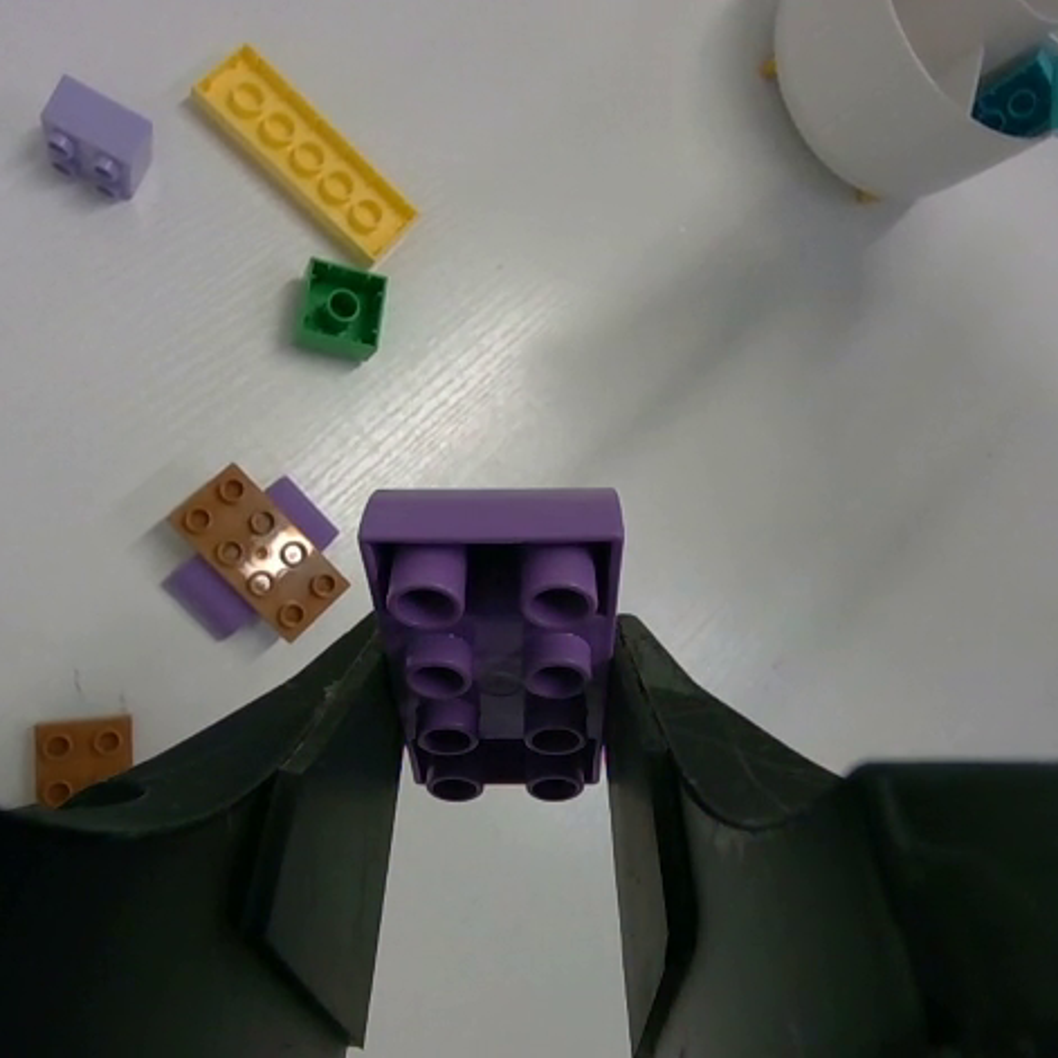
Operator: If the dark purple brick @ <490, 625> and the orange brick @ <81, 760> swapped places, on which side of the orange brick @ <81, 760> would the dark purple brick @ <490, 625> then be in the image, left or right?
Robot: left
Operator: Of the orange brick @ <81, 760> or the green brick @ <344, 308>, which one would someone be wrong to call the one on the left in this photo?
Robot: the green brick
Operator: Suppose the lilac brick @ <97, 135> leans over sideways onto the green brick @ <344, 308>. Which side of the lilac brick @ <97, 135> should be propped, right or left, camera's view?
Robot: right
Operator: To make 'the lilac brick @ <97, 135> is ___ the camera than the dark purple brick @ <490, 625>' false, which would you put in the blank, farther from or closer to?
Robot: closer to
Operator: Does moving the lilac brick @ <97, 135> to the image centre require increasing its x-coordinate?
Robot: yes
Operator: Which side should I shove the long yellow plate @ <302, 156> from, right or left, so it slides out of the frame across the more distant side edge?
Robot: left
